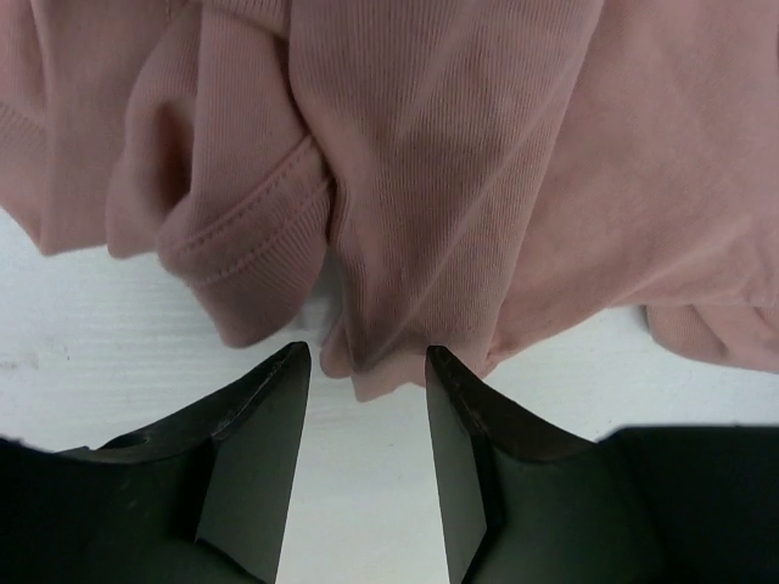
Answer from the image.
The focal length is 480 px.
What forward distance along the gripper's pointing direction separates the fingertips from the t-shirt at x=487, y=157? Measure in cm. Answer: 1.1 cm more.
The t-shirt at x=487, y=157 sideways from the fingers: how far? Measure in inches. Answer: It comes to 1.1 in right.
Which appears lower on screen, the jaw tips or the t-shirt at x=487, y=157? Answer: The jaw tips are lower in the photo.
